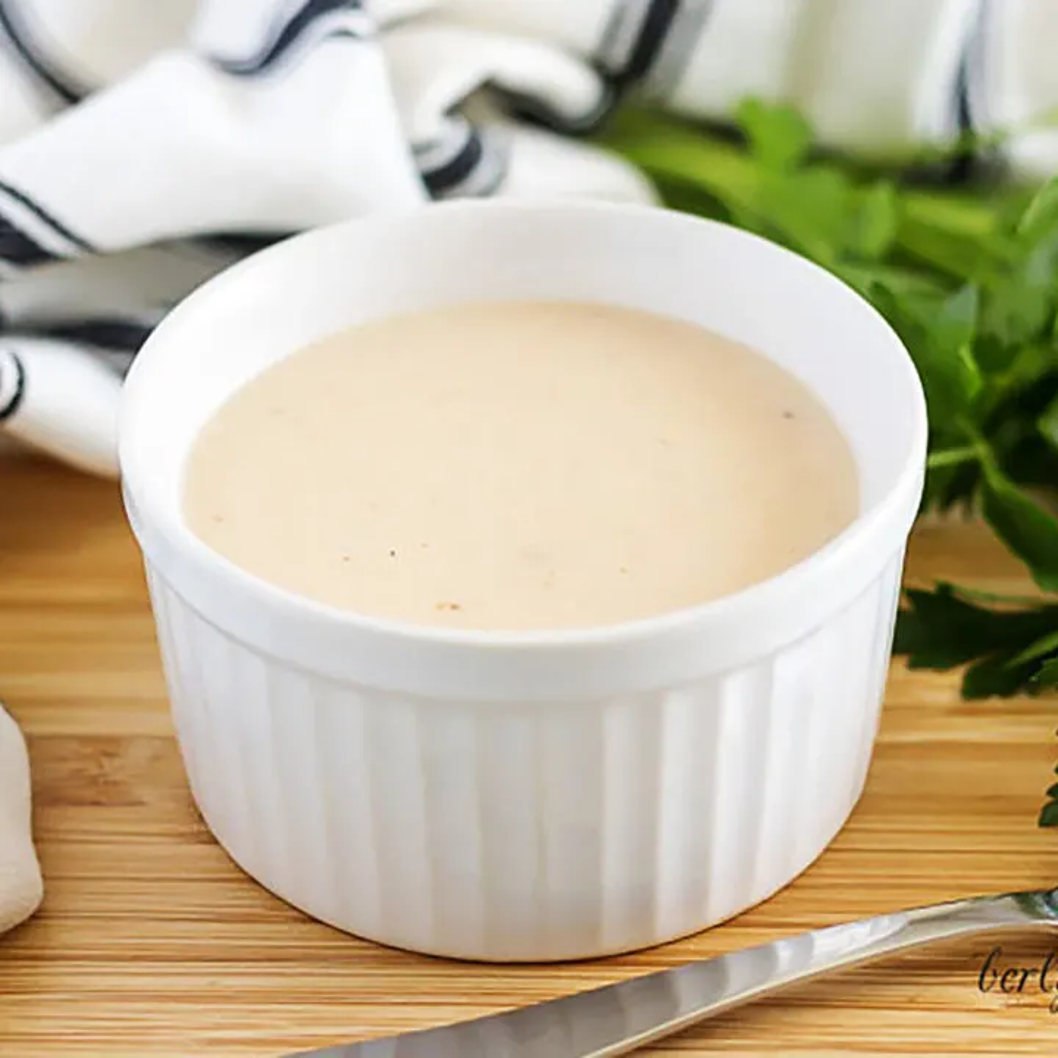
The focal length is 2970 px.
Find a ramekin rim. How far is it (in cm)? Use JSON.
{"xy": [513, 641], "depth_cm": 31.2}
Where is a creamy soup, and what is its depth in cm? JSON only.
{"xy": [519, 466], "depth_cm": 35.8}
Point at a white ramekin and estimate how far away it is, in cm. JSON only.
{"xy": [526, 720], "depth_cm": 31.7}
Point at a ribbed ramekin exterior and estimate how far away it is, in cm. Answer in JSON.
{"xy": [531, 791], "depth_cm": 32.3}
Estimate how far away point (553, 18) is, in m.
0.44
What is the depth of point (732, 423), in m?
0.37
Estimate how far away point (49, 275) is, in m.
0.42
